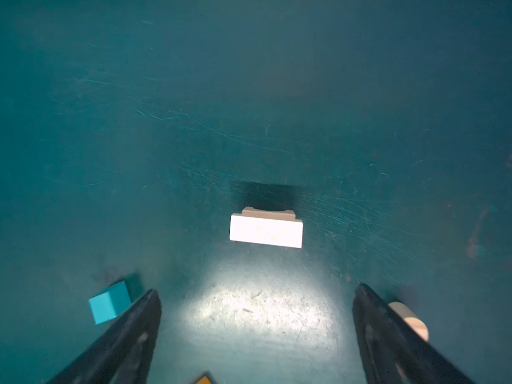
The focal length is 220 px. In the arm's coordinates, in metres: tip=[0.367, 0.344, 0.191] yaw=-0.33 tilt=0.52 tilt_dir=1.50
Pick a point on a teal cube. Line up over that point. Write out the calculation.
Teal cube: pixel (109, 303)
Where the gripper would land: (266, 233)
Gap right in the picture ≈ -0.192 m
Gap up in the picture ≈ -0.087 m
Picture right, in the arm's axes = (cos(yaw), sin(yaw)) = (cos(-0.33), sin(-0.33)) = (0.946, -0.324)
Picture up, in the arm's axes = (-sin(yaw), cos(yaw)) = (0.324, 0.946)
Move = gap right × picture right + gap up × picture up = -0.192 × (0.946, -0.324) + (-0.087) × (0.324, 0.946) = (-0.210, -0.020) m
New position = tip + move = (0.367, 0.344) + (-0.210, -0.020) = (0.157, 0.324) m
Distance to move = √((-0.210)² + (-0.020)²) = 0.211 m
Lined up before moving (within 0.02 m)? 0.211 ≥ 0.02, so no
